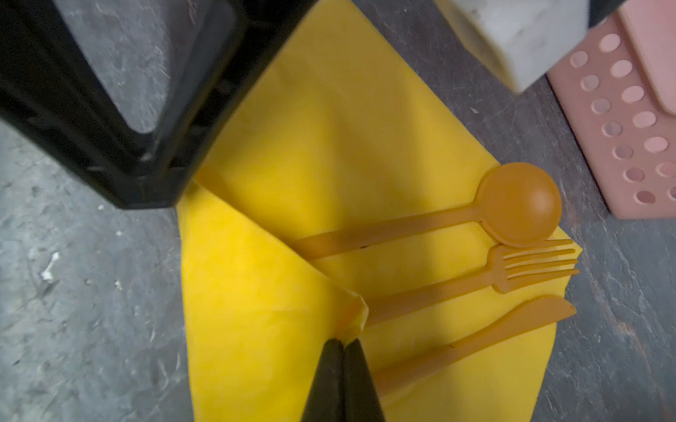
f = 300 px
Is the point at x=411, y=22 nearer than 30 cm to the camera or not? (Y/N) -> Y
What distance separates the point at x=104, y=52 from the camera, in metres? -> About 0.102 m from the camera.
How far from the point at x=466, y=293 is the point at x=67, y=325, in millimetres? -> Around 153 mm, point to point.
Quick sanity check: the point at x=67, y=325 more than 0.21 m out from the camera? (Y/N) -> N
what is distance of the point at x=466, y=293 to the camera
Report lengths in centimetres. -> I'd say 14.5 cm.
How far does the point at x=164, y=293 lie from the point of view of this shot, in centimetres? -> That's 10.2 cm.
